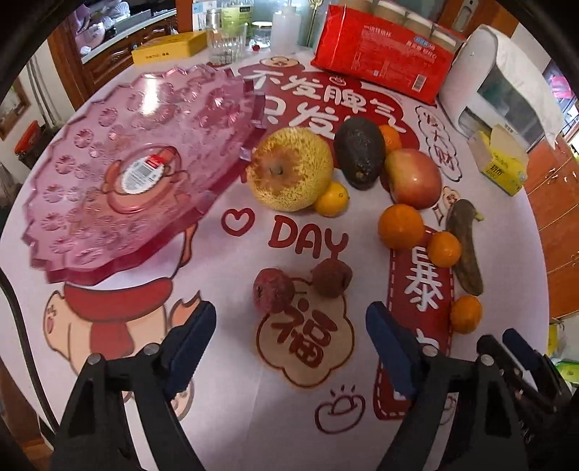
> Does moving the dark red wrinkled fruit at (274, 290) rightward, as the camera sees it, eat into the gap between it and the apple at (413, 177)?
Yes
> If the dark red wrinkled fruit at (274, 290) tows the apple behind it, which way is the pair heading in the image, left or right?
Left
